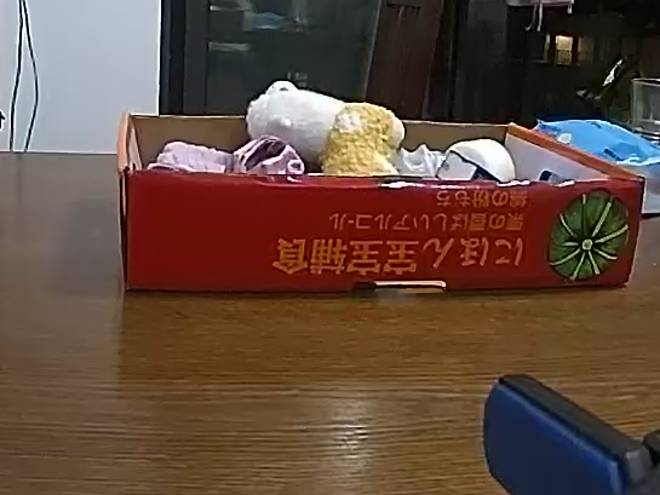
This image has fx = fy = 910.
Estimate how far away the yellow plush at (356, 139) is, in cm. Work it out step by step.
Real size ≈ 5.8 cm
Endpoints: (328, 139), (402, 139)
Size in the image = 402 − 328 = 74 px
Depth = focal length × real size ÷ size in the image = 910 × 5.8 ÷ 74 = 71.3 cm
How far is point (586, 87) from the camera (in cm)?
375.4
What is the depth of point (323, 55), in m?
2.349
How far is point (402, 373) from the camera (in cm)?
41.3
